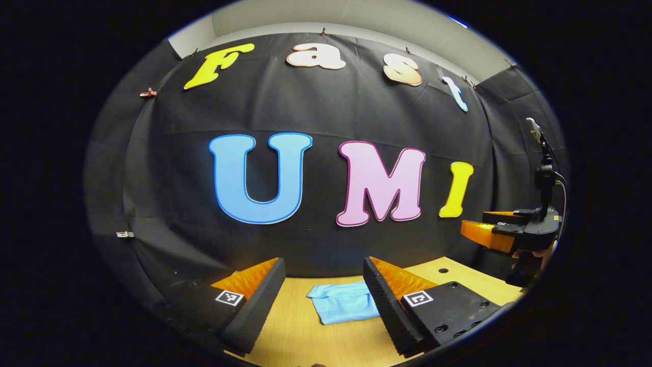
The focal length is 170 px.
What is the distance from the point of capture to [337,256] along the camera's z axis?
0.556 m

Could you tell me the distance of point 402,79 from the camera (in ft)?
1.701

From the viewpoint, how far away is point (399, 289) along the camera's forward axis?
76 millimetres

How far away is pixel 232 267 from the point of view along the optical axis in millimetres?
534

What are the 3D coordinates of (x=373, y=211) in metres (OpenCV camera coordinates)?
(0.148, 0.094, 0.535)

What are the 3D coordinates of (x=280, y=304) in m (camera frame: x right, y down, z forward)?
(-0.164, 0.451, 0.400)

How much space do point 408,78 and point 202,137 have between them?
0.872 m

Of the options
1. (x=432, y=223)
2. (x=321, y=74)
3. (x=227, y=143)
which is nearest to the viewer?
(x=227, y=143)

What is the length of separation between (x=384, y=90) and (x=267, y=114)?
44.7cm

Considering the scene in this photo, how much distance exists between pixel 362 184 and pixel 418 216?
0.294 meters

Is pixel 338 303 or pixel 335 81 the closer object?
pixel 338 303

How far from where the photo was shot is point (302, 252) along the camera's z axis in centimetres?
52.8

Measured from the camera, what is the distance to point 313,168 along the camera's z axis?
0.483 m

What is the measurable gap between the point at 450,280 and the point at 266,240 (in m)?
0.775

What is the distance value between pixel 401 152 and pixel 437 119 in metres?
0.295

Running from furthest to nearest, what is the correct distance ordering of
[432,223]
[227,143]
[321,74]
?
[432,223] > [321,74] > [227,143]

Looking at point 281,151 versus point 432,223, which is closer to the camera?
point 281,151

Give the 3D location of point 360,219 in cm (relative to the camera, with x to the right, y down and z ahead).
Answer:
(10.3, 12.0, 52.7)

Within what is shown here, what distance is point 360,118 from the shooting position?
503 millimetres

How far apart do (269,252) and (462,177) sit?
2.924 ft

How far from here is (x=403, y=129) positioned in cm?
53.9

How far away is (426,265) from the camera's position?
630 mm

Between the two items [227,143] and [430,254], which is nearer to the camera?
[227,143]
